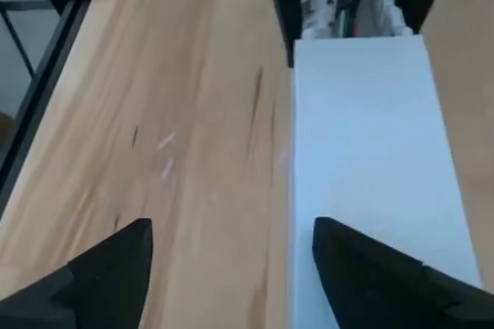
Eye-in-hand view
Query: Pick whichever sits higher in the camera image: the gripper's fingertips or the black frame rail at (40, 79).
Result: the black frame rail at (40, 79)
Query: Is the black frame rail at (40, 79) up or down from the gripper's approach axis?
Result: up
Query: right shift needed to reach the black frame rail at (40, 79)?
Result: nope
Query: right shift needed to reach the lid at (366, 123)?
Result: yep
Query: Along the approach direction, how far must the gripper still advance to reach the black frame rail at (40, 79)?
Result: 15.0 centimeters
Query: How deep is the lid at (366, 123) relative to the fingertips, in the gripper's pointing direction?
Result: 2.7 centimeters
